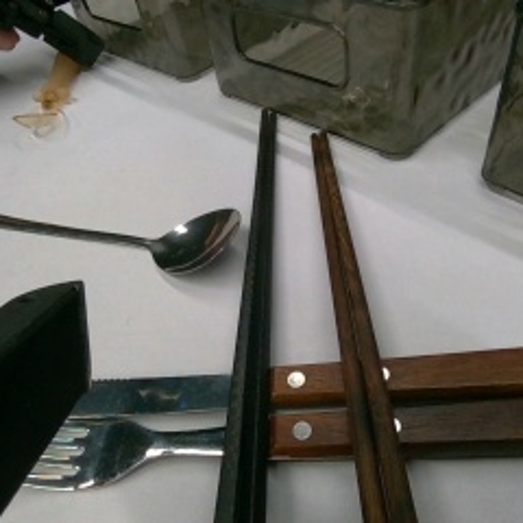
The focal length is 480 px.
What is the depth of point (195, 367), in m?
0.18
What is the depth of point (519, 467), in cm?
13.7
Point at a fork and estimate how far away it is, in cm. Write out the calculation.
Position in the image: (96, 452)
Opposite edges: (122, 418), (125, 475)
Size in pixels = √((125 − 122)² + (475 − 418)²) = 57 px
Physical size ≈ 1.8 cm
Distance = focal length × physical size / size in pixels = 480 × 1.8 / 57 = 15.2 cm
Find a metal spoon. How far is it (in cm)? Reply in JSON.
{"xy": [186, 247], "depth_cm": 20.8}
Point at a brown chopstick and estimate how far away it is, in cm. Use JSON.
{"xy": [386, 495], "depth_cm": 12.4}
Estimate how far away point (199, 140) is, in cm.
28.6
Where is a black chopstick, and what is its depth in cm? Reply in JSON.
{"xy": [240, 482], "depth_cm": 13.5}
